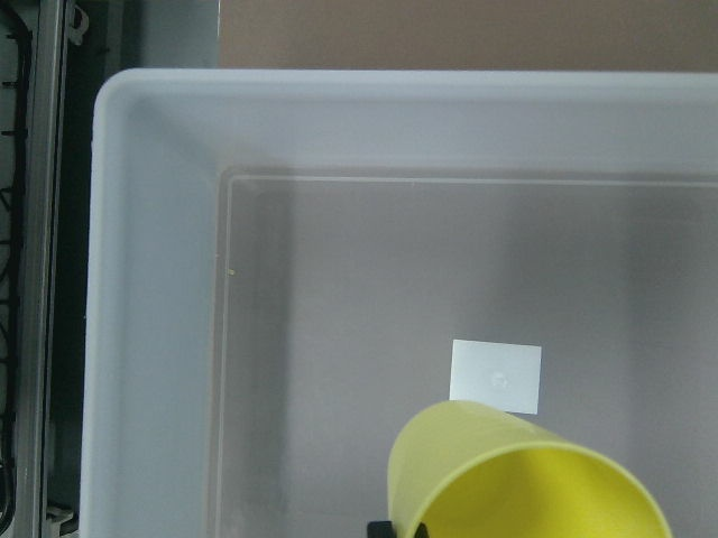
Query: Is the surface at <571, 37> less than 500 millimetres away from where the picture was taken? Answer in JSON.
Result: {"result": true}
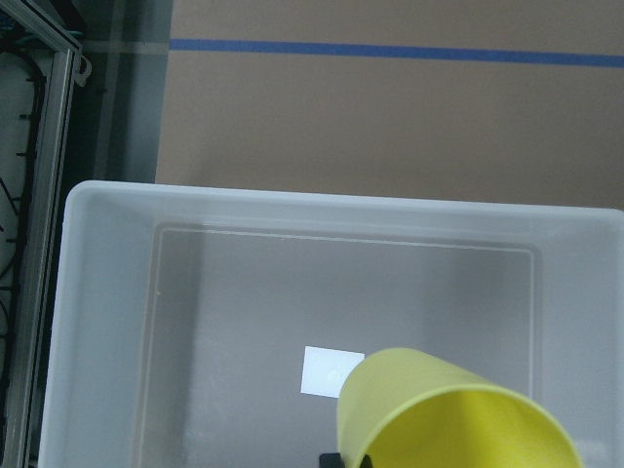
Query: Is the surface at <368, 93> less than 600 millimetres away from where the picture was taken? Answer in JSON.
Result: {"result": true}
